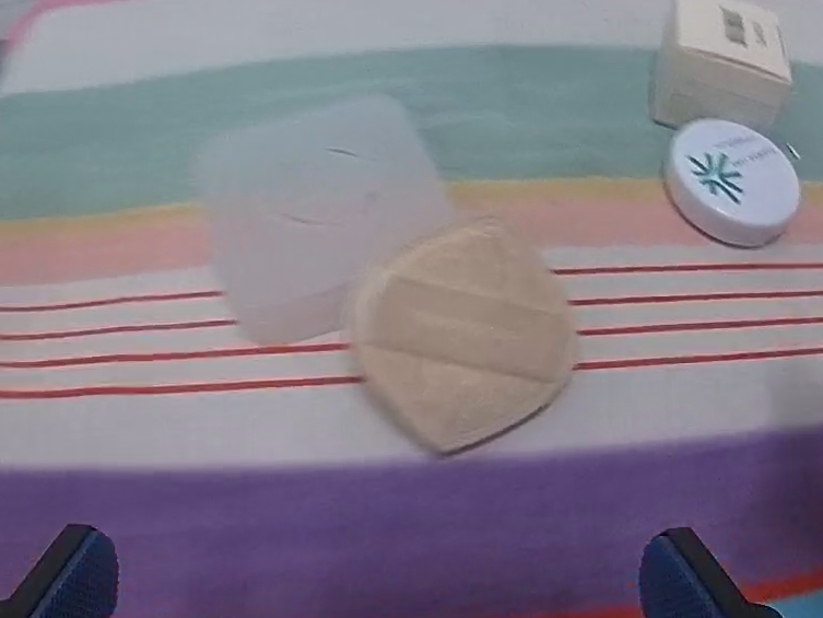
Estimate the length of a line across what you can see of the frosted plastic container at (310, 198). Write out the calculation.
Real span ≈ 8.0 cm
Edge pixels: (212, 252), (441, 181)
Apparent span = √((441 − 212)² + (252 − 181)²) = 240 px
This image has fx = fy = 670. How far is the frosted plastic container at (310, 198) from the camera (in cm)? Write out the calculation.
Distance from the camera = focal length × real span ÷ apparent span = 670 × 8.0 ÷ 240 = 22.3 cm
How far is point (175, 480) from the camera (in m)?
0.205
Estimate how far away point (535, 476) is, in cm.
19.9
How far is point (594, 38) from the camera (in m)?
0.292
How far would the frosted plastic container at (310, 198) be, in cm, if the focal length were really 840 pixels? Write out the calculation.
Distance from the camera = focal length × real span ÷ apparent span = 840 × 8.0 ÷ 240 = 28.0 cm
